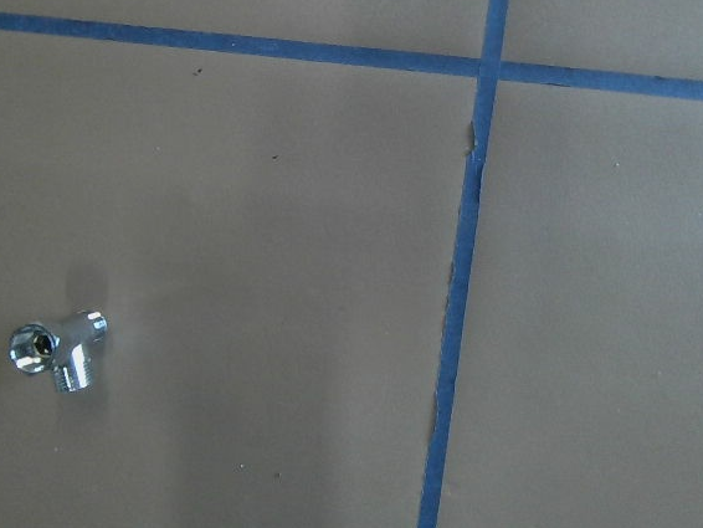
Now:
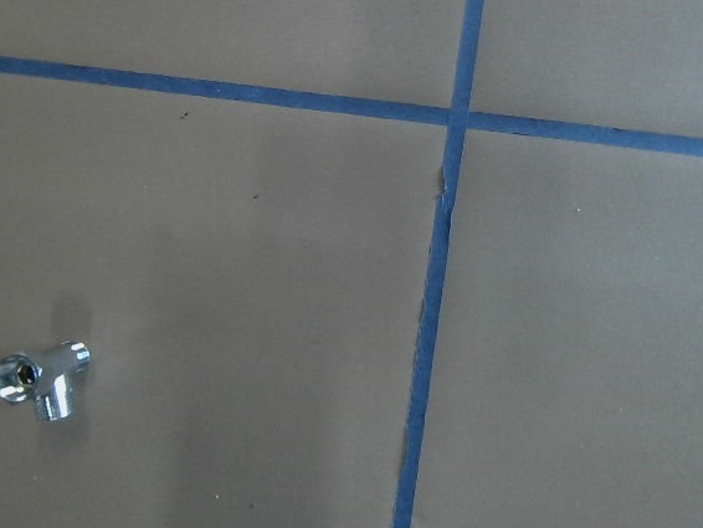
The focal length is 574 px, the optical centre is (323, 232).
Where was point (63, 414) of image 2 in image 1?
[83, 384]
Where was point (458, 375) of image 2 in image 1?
[490, 340]
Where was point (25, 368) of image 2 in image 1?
[41, 338]
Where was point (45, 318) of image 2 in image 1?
[59, 287]
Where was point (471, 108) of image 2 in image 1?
[503, 58]
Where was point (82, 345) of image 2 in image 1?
[98, 314]
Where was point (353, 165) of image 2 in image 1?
[377, 122]
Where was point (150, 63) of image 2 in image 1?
[160, 17]
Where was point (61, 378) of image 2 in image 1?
[79, 348]
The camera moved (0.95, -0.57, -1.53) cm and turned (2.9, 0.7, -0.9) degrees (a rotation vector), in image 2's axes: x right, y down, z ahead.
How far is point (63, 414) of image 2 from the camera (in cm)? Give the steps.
In image 1: (83, 384)
Lens distortion: small
Without the rotation = (83, 384) rotated by (-2.9, -0.7, 0.9) degrees = (68, 412)
Disparity in x = 68 − 63 = 5 px, too small to triangulate
Depth ≈ 31.1 cm
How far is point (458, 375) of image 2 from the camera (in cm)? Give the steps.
In image 1: (490, 340)
Lens distortion: small
Without the rotation = (490, 340) rotated by (-2.9, -0.7, 0.9) degrees = (482, 373)
Disparity in x = 482 − 458 = 24 px
Pixels from centre = 482 − 323 = 159 px
Depth = (focal length × move right − pixels from centre × move ahead) ÷ disparity = (574 × 0.95 − 159 × (-1.53)) ÷ 24 = (545.3 − (-243.27)) ÷ 24 = 788.57 ÷ 24 = 32.9 cm
